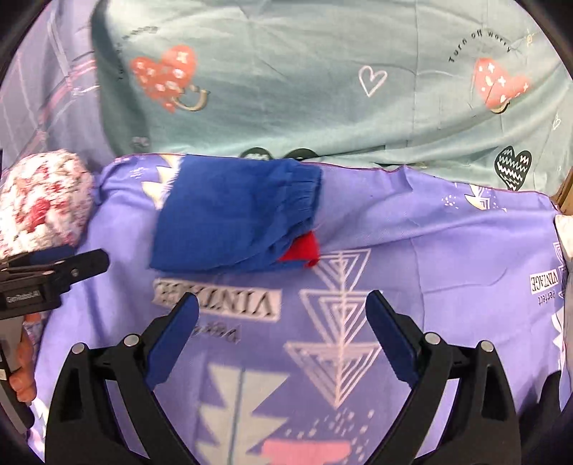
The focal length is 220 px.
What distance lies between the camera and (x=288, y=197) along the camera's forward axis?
25.6cm

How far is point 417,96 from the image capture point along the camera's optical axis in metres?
0.22

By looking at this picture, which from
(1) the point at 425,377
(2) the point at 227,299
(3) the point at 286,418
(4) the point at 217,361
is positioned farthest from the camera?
(2) the point at 227,299

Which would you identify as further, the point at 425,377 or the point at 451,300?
the point at 451,300

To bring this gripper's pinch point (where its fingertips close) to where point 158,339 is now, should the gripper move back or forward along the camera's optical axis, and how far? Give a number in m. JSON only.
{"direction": "back", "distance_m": 0.060}

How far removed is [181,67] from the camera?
247mm

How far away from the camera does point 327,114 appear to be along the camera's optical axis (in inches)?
11.43

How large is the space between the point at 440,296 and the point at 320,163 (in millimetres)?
257

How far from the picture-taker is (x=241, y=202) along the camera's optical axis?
0.27m

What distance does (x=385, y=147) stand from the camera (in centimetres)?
29.7

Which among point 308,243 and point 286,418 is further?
point 308,243

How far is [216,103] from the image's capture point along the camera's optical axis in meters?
0.31

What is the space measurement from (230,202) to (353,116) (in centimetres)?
21.6

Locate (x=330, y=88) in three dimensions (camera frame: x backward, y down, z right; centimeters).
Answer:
(-25.5, -20.3, 6.5)

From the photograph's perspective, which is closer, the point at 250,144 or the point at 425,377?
the point at 425,377

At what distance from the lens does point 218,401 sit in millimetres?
176

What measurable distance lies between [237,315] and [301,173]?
0.19m

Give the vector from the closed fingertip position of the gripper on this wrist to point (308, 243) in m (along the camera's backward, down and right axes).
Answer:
(-0.119, -0.026, 0.026)

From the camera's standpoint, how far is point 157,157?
13.79 inches

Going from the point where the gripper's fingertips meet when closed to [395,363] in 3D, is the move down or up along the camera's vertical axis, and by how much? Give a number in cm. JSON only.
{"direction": "down", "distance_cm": 1.9}

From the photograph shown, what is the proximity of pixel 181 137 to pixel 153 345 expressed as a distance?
43.1cm

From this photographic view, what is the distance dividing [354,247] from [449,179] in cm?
22.9

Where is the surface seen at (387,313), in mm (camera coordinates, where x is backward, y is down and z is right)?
(-88, 36, 47)

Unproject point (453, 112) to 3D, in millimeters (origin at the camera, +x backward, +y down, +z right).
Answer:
(-211, -176, 246)

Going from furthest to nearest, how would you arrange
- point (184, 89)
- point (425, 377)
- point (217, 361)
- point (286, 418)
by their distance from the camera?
point (184, 89) → point (217, 361) → point (286, 418) → point (425, 377)

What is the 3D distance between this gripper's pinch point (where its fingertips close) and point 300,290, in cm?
11.2
